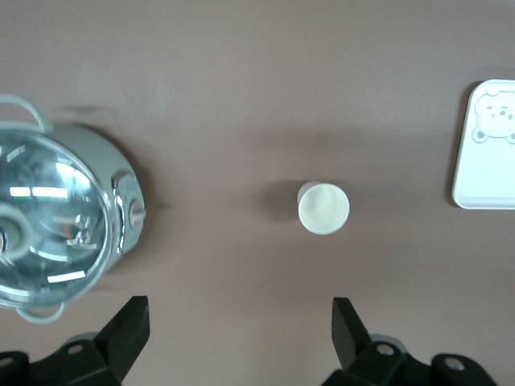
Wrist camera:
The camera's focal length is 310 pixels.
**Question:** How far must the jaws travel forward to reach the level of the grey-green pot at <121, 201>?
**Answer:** 25.7 centimetres

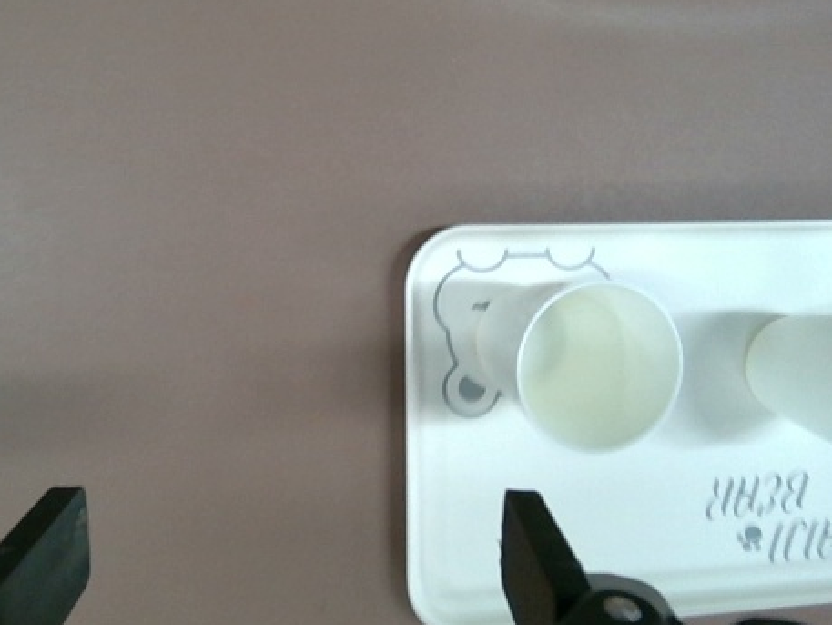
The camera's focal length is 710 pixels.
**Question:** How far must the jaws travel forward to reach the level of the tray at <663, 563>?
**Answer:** 22.6 centimetres

